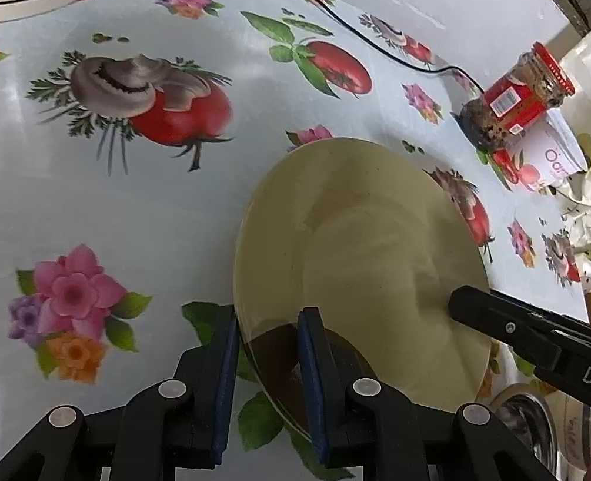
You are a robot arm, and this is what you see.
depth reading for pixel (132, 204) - 15 centimetres
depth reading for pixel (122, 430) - 6 centimetres
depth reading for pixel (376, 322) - 16 centimetres
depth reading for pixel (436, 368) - 16 centimetres
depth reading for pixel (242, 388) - 15 centimetres
